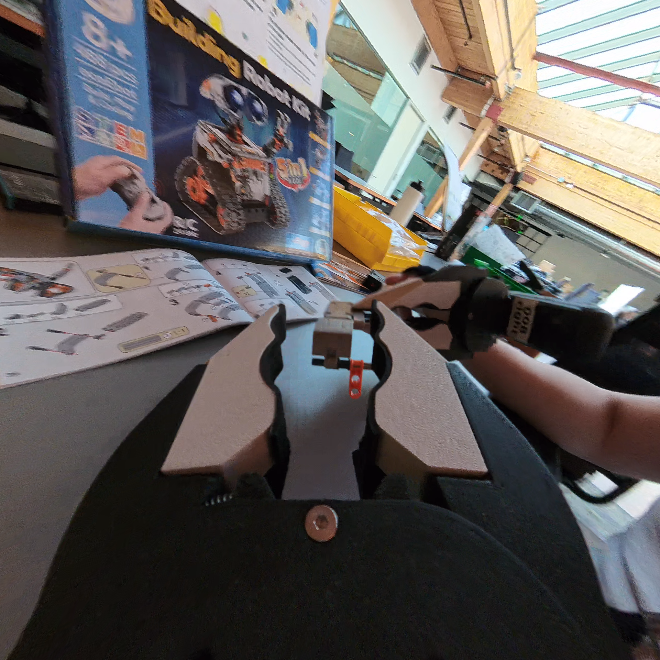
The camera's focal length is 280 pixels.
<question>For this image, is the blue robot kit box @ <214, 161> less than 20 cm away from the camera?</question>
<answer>No.</answer>
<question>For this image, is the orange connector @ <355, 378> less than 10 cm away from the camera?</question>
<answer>No.</answer>
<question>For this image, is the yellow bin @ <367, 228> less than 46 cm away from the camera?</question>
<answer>No.</answer>
